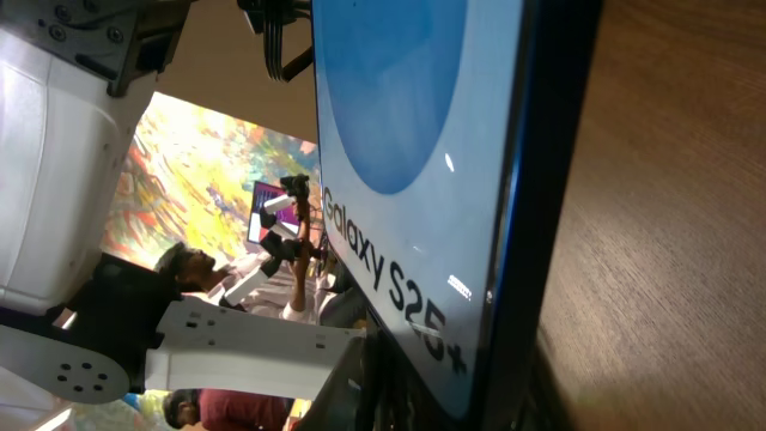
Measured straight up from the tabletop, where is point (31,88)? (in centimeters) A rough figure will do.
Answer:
42
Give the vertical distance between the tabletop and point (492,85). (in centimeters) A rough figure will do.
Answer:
27
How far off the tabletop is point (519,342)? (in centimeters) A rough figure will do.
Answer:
26
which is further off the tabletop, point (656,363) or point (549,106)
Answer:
point (549,106)
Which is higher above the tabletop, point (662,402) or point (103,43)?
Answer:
point (103,43)
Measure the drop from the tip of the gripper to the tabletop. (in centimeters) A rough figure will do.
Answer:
26
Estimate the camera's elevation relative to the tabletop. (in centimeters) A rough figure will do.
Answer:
29
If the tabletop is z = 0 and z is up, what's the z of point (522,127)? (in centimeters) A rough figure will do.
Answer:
27
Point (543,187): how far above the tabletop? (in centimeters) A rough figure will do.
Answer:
26
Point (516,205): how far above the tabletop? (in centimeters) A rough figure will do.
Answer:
27
